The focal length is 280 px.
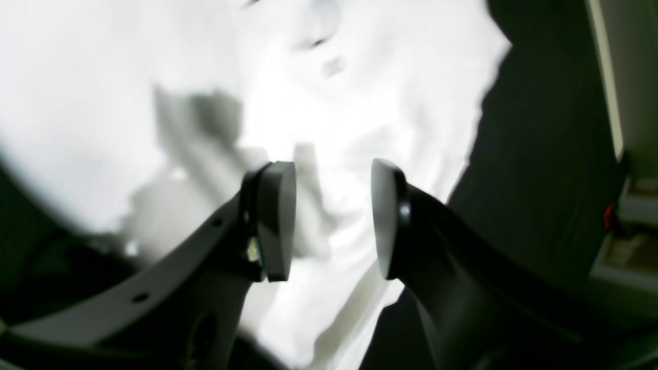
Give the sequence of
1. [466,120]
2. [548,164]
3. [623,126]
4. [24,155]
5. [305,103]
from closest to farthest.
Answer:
[24,155] → [305,103] → [466,120] → [548,164] → [623,126]

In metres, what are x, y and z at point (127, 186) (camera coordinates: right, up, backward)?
(-0.105, -0.001, -0.145)

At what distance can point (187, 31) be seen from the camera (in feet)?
0.49

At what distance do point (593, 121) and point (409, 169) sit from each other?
476 mm

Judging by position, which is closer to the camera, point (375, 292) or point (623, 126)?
point (375, 292)

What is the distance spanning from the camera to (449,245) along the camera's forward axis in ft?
0.22

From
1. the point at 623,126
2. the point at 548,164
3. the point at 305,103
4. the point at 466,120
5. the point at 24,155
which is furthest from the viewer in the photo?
the point at 623,126

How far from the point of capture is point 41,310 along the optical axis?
0.434 feet

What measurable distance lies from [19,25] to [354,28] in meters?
0.18

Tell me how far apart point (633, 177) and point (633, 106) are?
157 mm

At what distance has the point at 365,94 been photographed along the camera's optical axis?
0.22 m

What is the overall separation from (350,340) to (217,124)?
20.7 cm

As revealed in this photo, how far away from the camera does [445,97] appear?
270mm

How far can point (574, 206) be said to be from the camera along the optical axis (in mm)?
490

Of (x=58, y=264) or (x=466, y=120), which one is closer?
(x=58, y=264)

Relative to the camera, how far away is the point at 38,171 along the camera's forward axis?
0.416ft

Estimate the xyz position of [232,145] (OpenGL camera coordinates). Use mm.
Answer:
(-59, 24, -170)

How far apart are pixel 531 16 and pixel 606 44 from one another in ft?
1.04

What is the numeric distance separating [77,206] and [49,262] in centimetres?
2.9

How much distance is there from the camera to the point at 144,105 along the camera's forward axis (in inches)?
5.69

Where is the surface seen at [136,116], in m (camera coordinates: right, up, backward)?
(-0.099, 0.035, -0.143)

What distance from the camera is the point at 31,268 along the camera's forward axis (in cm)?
12.9

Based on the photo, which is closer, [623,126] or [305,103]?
[305,103]
